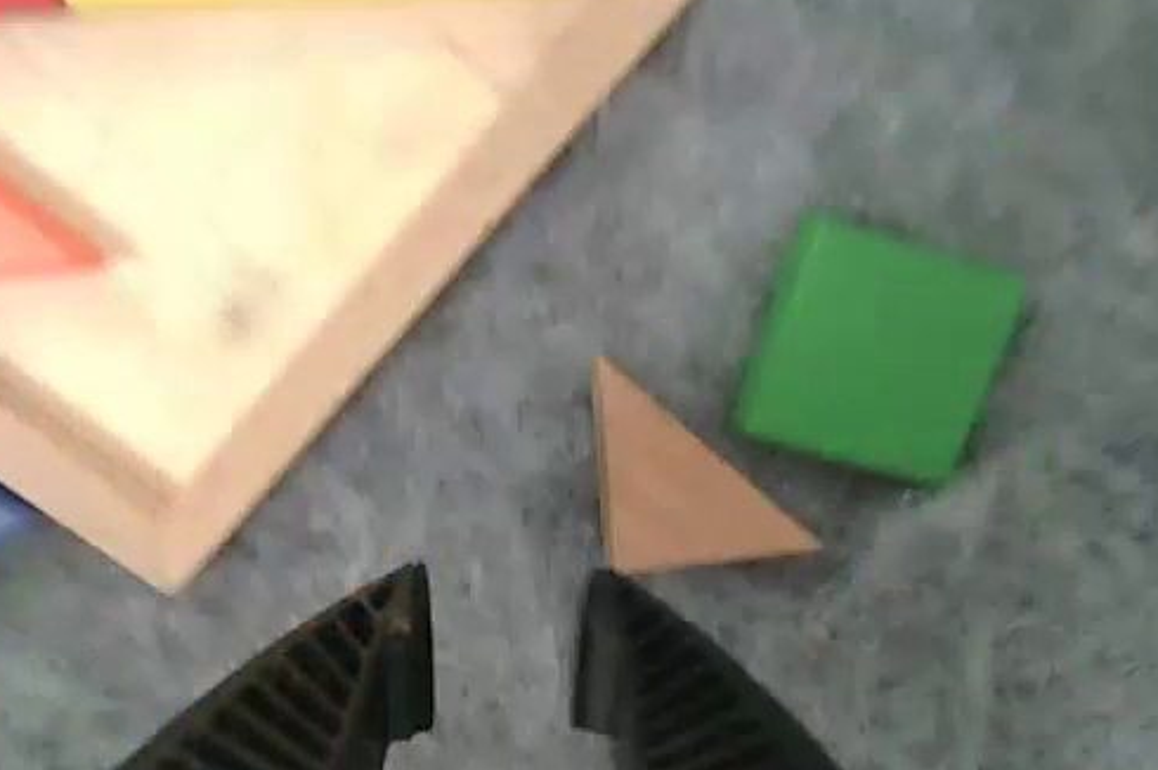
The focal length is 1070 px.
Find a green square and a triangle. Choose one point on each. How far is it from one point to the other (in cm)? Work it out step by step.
Green square: at (870, 367), depth: about 16.4 cm
Triangle: at (677, 509), depth: about 17.1 cm
Offset across the image: about 3.6 cm
Depth offset = 17.1 - 16.4 = 0.7 cm
Distance = sqrt(offset across the image^2 + depth offset^2) = sqrt(3.6^2 + 0.7^2) = 3.7 cm
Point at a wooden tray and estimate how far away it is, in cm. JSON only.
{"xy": [284, 171], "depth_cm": 15.9}
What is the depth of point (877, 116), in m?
0.165
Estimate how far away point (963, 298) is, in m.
0.162
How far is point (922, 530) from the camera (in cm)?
18.1
